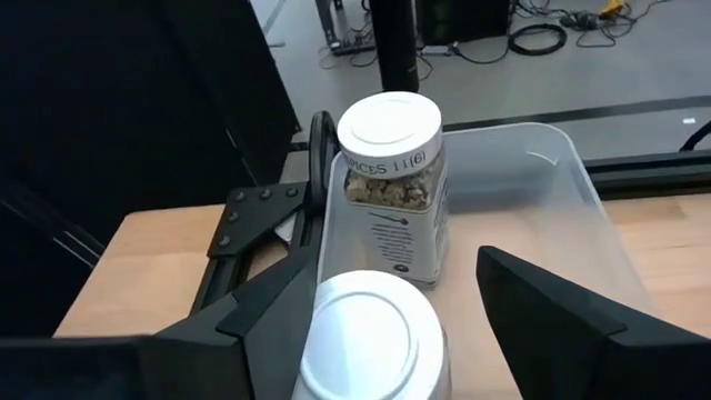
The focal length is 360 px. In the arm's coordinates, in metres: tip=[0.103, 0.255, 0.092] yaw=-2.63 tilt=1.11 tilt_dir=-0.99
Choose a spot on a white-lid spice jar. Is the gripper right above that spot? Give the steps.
White-lid spice jar: pixel (391, 122)
Where the gripper would land: (407, 378)
Offset right in the picture: about 0.004 m
Offset up in the picture: about 0.067 m
Picture right, in the arm's axes = (cos(yaw), sin(yaw)) = (cos(-2.63), sin(-2.63)) = (-0.872, -0.490)
Picture up, in the arm's axes = (-sin(yaw), cos(yaw)) = (0.490, -0.872)
Move = offset right * picture right + offset up * picture up = 0.004 * (-0.872, -0.490) + 0.067 * (0.490, -0.872) = (0.029, -0.060) m
Goal = tip + move = (0.103, 0.255) + (0.029, -0.060) = (0.132, 0.195) m
Length of the move = sqrt(0.029^2 + (-0.060)^2) = 0.067 m
Lined up (within 0.02 m)? 0.067 >= 0.02, so no
